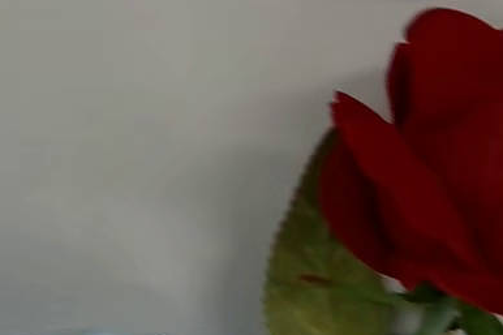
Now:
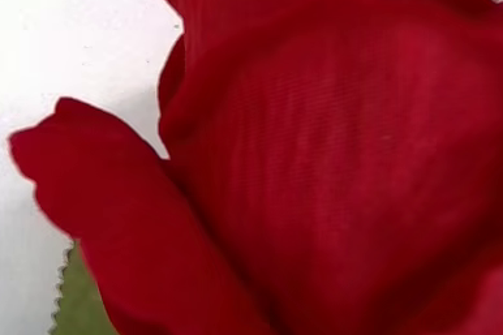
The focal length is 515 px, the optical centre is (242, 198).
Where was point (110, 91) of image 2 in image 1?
[315, 69]
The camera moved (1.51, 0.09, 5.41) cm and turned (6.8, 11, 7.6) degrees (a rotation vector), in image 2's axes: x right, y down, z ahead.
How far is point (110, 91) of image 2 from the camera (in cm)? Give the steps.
In image 1: (315, 69)
Lens distortion: small
Without the rotation = (315, 69) rotated by (-6.8, -11, -7.6) degrees = (202, 131)
Shift in x = 202 - 110 = 92 px
Pixels from centre = 202 - 242 = -40 px
Depth = (focal length × move right - pixels from centre × move ahead) / shift = (515 × 1.51 - (-40) × 5.41) / 92 = (777.65 - (-216.4)) / 92 = 994.05 / 92 = 10.8 cm
